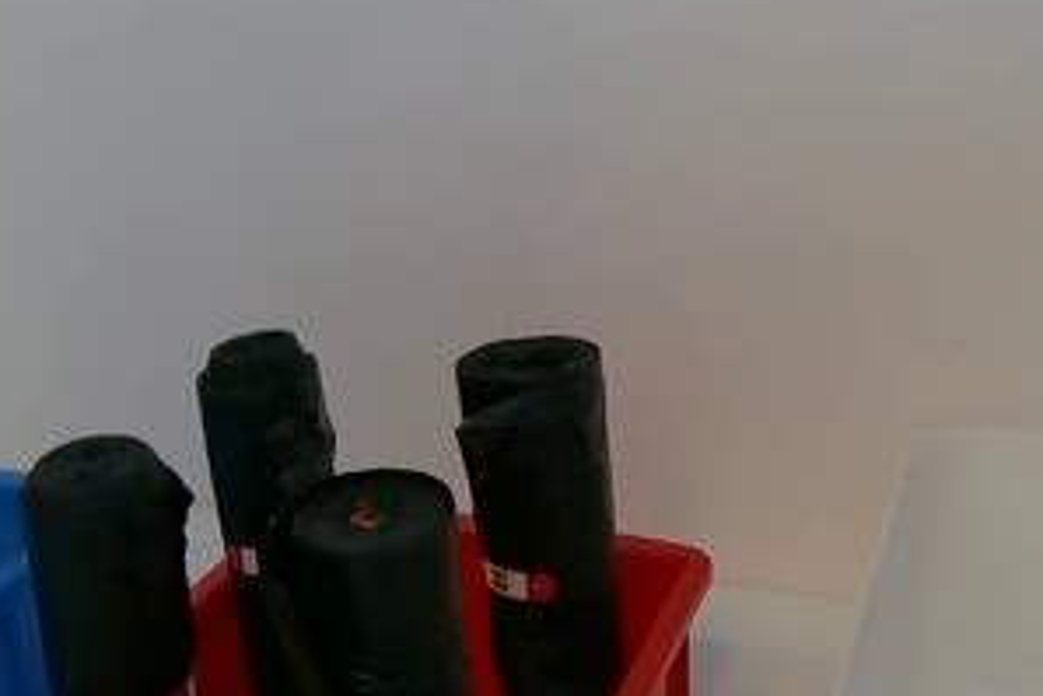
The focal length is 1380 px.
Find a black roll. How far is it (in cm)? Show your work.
Position in the image: (533, 400)
Endpoints: (486, 567), (612, 558)
Size in pixels = sqrt((612 - 486)**2 + (567 - 558)**2) = 126 px
Physical size ~ 4.1 cm
Depth = focal length * physical size / size in pixels = 1380 * 4.1 / 126 = 44.9 cm
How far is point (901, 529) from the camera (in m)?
0.462
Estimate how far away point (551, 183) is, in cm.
57.3
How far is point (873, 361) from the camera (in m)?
0.563
